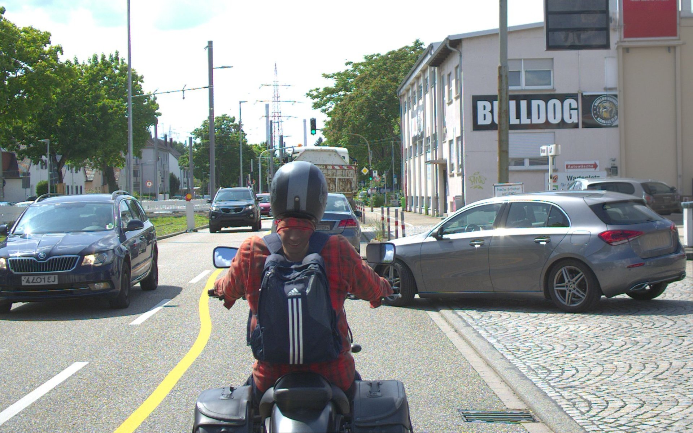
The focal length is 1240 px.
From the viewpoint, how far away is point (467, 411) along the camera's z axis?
28.9ft

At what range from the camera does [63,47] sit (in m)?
59.3

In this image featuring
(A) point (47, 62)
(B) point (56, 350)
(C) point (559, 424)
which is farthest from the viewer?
(A) point (47, 62)

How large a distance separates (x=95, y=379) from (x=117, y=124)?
65.8 m

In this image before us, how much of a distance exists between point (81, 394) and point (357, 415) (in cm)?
519

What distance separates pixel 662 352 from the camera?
11.0 metres

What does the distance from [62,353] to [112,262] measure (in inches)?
193

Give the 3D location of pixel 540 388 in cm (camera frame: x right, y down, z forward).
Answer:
(152, 136, 960)

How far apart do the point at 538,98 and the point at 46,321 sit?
1458 inches

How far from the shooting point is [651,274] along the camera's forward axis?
1387 cm

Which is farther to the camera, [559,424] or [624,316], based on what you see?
[624,316]

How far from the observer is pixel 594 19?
25496mm

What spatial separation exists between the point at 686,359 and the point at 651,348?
0.90 metres

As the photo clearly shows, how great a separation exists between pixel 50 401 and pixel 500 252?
722cm

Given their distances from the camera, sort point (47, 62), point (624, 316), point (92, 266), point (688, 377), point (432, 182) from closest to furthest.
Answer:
point (688, 377) < point (624, 316) < point (92, 266) < point (47, 62) < point (432, 182)

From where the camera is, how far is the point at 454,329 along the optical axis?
13.9 m

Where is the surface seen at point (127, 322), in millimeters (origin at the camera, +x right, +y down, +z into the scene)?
(-2504, 1271, 14286)

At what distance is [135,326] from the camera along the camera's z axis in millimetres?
13978

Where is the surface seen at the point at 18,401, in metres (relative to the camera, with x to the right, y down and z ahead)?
(-2.39, 1.38, 9.05)

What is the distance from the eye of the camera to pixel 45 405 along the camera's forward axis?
29.2 feet

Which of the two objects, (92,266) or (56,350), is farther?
(92,266)

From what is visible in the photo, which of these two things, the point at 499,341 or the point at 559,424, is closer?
the point at 559,424

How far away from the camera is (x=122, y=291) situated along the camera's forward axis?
15.9 m
